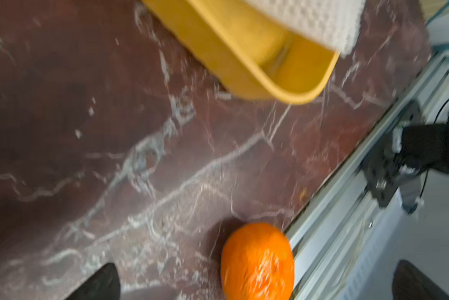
From fingertips to the bare orange at (x=256, y=270), what's the distance?
Answer: roughly 0.112 m
